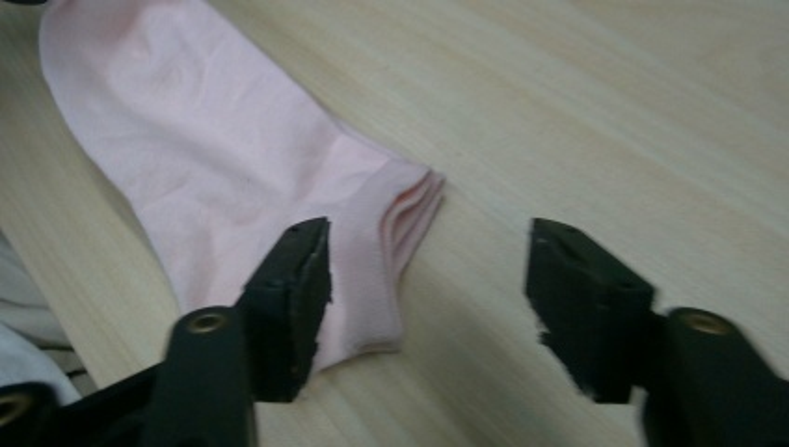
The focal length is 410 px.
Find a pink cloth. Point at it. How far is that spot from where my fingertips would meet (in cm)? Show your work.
Where the fingertips would meet: at (425, 254), depth ≈ 11.2 cm
Pink cloth: at (231, 162), depth ≈ 15.8 cm
Forward = object depth - fingertip depth = 15.8 - 11.2 = 4.6 cm
Right of the fingertips ≈ -7.2 cm
Down from the fingertips ≈ -3.2 cm
Straight-line distance = √(forward² + right² + down²) = √(4.6² + (-7.2)² + (-3.2)²) = 9.1 cm
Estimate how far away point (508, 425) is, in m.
0.12
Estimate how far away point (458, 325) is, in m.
0.13
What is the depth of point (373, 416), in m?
0.12
